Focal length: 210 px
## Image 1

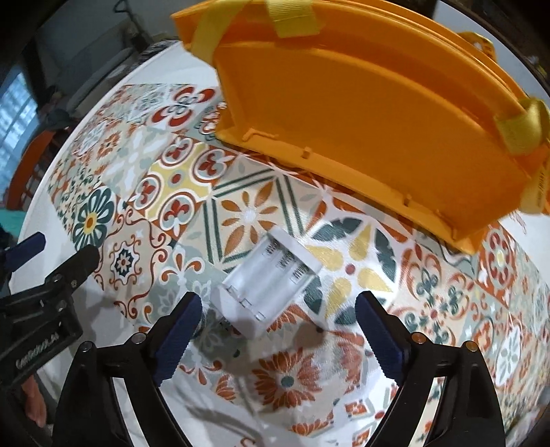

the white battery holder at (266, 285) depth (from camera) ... 151 millimeters
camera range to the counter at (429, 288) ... 147 millimeters
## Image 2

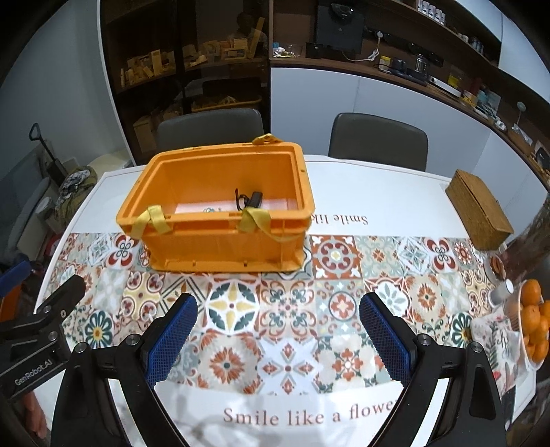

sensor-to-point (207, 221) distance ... 264 millimeters
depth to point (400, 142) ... 572 millimeters
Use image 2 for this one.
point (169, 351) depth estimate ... 76 millimeters
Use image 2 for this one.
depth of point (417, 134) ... 546 millimeters
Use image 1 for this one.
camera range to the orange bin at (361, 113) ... 105 millimeters
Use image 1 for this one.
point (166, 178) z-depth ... 194 millimeters
